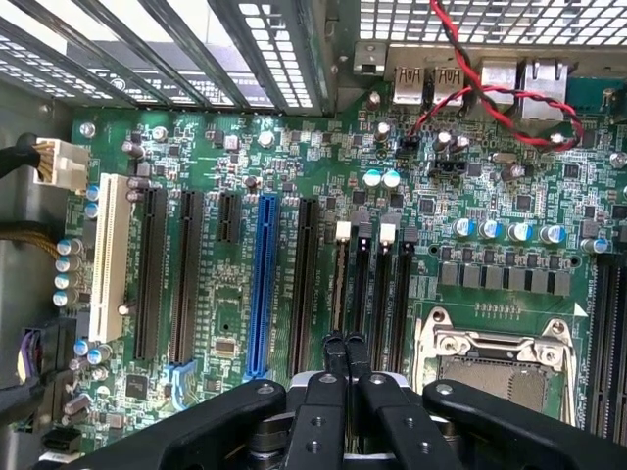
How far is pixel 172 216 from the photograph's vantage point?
0.669ft

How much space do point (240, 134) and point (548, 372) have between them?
0.191 metres

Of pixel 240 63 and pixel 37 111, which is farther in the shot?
pixel 37 111

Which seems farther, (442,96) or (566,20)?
(442,96)

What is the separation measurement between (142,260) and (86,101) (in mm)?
90

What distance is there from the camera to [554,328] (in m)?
0.184

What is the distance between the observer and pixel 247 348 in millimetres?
193

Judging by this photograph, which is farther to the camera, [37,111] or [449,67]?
[37,111]

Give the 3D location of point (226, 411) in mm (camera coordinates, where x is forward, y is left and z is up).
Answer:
(90, 20, -40)

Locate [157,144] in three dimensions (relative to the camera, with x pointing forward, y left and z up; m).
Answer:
(0.205, 0.083, 0.051)

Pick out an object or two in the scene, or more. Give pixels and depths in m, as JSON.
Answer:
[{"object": "processor socket", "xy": [500, 357], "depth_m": 0.185}, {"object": "motherboard", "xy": [235, 147], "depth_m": 0.198}]

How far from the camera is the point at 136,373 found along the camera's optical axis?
8.16 inches

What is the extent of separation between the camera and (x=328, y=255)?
0.195 metres

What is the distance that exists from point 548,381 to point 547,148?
11.0 centimetres

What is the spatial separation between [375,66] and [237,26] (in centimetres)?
7.5

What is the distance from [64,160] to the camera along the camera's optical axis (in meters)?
0.188

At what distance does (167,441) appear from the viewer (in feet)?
0.256

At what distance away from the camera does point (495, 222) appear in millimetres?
179
